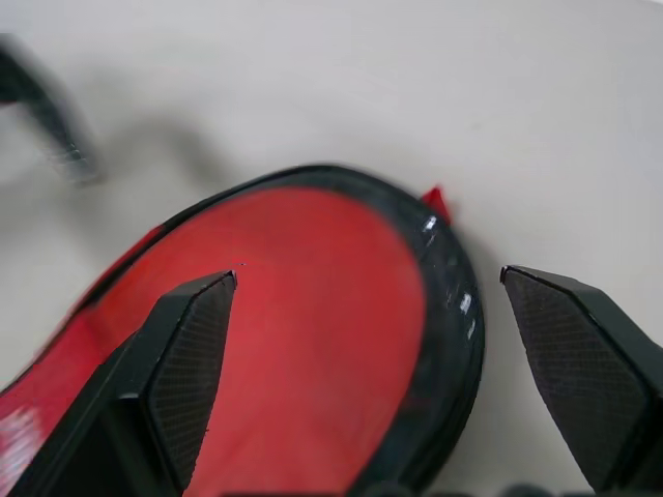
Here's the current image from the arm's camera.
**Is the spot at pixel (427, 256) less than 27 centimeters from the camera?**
Yes

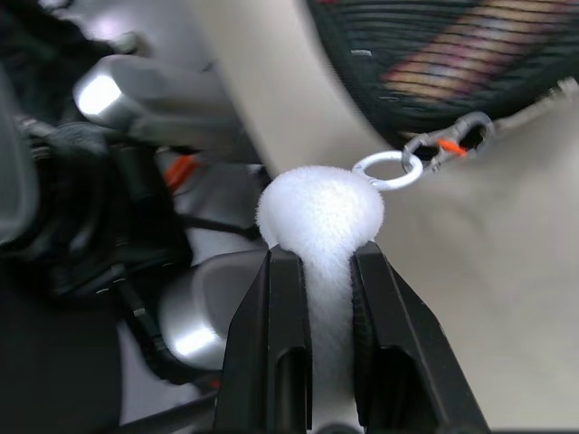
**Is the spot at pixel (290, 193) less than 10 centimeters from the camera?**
Yes

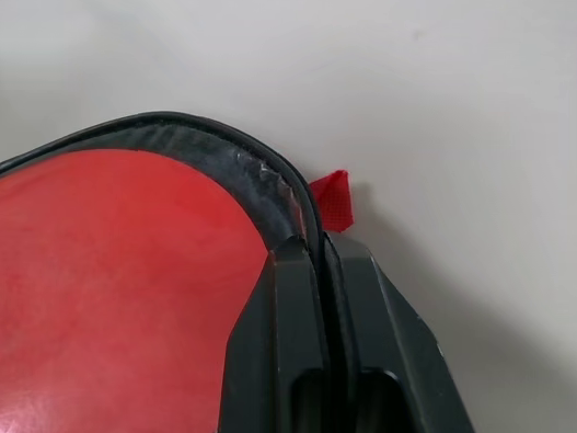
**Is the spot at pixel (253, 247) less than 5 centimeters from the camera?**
No

